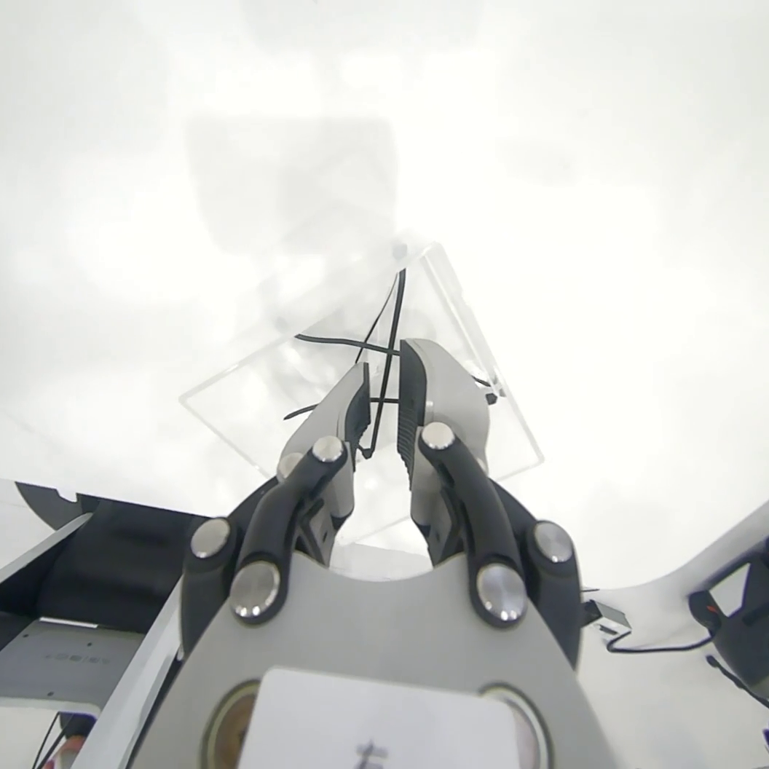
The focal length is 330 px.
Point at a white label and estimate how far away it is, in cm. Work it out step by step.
Location: (308, 719)
Edge pixels: (252, 718), (513, 718)
Size in pixels = 513 - 252 = 261 px
Real size ≈ 3.4 cm
Depth = focal length · real size / size in pixels = 330 · 3.4 / 261 = 4.3 cm
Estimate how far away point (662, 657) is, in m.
1.805
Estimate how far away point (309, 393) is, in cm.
15.5
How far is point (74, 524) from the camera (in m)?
0.505
